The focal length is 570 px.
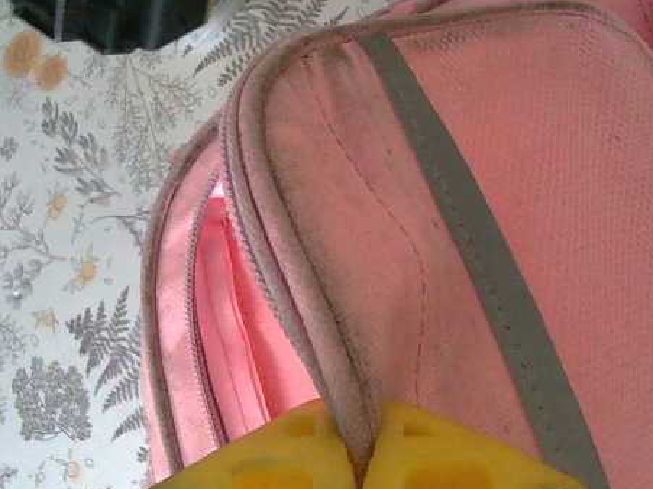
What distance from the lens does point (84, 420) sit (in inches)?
14.11

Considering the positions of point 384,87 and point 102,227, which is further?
point 102,227

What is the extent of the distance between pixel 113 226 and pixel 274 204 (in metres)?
0.305

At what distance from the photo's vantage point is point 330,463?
7.2 centimetres

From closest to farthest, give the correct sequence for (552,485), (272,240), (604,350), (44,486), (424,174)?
1. (552,485)
2. (272,240)
3. (424,174)
4. (604,350)
5. (44,486)

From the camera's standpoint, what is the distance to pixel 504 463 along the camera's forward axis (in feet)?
0.228

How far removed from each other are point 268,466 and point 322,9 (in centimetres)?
31.3

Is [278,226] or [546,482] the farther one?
[278,226]

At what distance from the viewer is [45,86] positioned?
42.3 centimetres

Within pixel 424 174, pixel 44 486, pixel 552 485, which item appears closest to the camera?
pixel 552 485

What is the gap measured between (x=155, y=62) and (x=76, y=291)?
0.529 ft

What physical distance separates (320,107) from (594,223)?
0.104m

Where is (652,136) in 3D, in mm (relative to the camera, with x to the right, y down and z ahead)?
(115, -38, 191)

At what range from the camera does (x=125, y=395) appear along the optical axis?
0.349 m

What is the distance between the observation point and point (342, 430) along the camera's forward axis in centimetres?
8.0

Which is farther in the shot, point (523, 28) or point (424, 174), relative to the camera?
point (523, 28)

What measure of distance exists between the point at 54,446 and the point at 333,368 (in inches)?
13.58

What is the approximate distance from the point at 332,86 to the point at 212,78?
9.79 inches

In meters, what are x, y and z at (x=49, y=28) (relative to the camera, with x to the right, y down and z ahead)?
(-0.126, -0.098, 0.256)

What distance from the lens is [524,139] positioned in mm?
176

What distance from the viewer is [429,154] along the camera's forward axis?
0.480 feet

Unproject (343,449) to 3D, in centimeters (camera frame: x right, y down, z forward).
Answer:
(0.2, 2.7, 7.5)

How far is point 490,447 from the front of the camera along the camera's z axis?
74 mm
